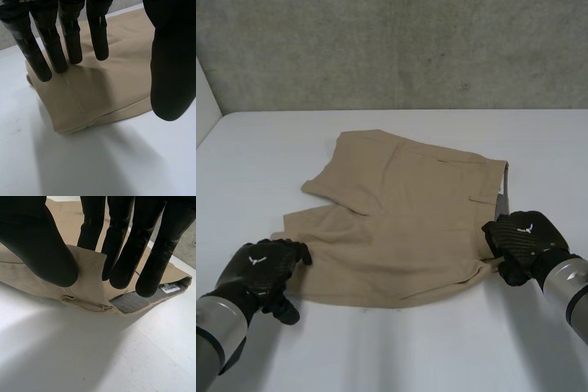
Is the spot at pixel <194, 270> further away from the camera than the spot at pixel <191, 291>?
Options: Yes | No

Yes

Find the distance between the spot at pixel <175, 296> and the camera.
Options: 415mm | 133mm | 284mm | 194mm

415mm

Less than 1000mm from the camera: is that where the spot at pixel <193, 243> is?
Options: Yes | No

Yes

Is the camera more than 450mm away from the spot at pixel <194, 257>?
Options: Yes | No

Yes

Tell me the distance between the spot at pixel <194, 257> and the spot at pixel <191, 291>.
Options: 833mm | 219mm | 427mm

219mm

